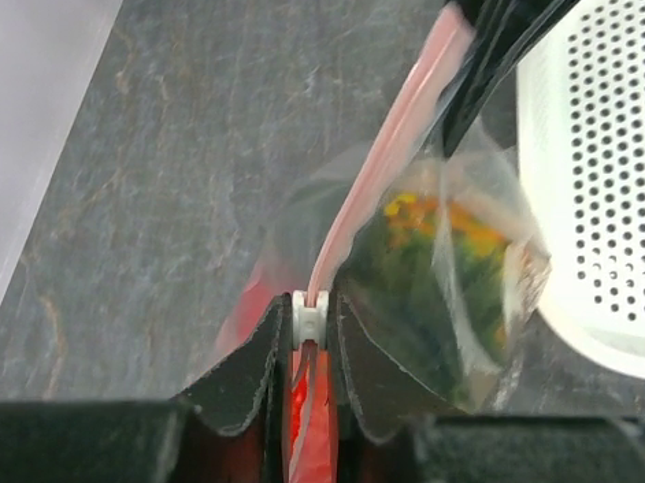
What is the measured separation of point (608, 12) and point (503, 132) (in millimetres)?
130

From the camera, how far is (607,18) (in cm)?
44.3

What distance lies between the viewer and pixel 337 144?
509 mm

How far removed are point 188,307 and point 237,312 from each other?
5.6 cm

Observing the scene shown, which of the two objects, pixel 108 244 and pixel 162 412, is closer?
pixel 162 412

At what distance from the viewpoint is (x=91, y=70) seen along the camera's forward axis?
66.0cm

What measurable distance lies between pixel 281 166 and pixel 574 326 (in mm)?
307

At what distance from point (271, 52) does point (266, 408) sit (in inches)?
21.24

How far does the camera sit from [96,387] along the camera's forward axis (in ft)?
1.76

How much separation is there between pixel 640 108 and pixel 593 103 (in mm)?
34

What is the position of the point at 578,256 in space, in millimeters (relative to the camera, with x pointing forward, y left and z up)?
(406, -194, -11)

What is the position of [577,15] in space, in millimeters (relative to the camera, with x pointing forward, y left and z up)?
(453, -216, 192)

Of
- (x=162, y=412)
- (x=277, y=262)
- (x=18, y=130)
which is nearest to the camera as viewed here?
(x=162, y=412)

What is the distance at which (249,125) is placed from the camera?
55.2cm

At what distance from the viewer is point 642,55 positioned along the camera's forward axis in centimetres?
42.5

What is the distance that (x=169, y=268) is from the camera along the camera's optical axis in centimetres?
54.3

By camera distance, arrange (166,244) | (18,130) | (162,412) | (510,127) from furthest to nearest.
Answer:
(18,130), (166,244), (510,127), (162,412)

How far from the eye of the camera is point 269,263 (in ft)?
1.63

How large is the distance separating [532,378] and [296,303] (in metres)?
0.32

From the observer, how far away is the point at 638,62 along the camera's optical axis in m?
0.42

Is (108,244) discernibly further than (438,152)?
Yes

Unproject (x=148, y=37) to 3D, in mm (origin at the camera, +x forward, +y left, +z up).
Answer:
(639, 209, 245)
